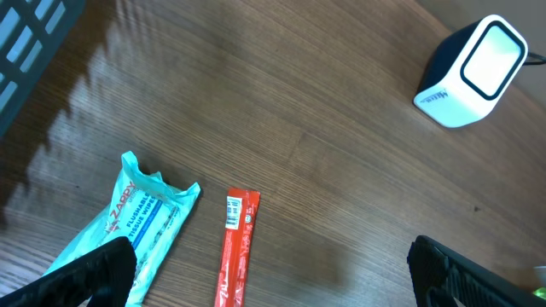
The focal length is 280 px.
When shrinking the frame from the right edge only, which survives the crop longest, the teal wipes pack or the red stick packet at (243, 199)?
the teal wipes pack

In a mirrored copy of this image, which would be further right, the red stick packet at (243, 199) or the teal wipes pack?
the teal wipes pack

